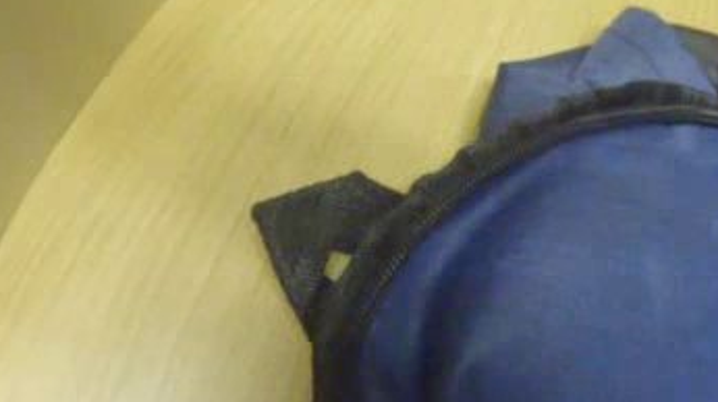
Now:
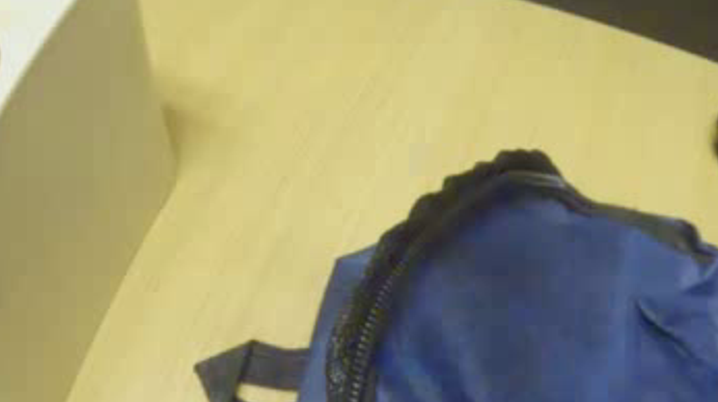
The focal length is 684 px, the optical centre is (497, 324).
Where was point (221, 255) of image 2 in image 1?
[303, 23]
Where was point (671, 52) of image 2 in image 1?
out of view
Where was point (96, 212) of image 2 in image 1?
out of view
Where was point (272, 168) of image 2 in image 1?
out of view
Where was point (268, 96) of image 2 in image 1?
out of view
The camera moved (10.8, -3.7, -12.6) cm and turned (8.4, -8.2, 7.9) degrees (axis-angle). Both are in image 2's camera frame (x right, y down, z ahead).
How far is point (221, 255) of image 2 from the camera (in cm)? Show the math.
Match in image 1: (303, 23)
Lens distortion: too large to triangulate
Depth: about 37.2 cm
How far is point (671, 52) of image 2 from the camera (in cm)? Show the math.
Match in image 1: out of view, so can't triangulate
Depth: about 56.2 cm
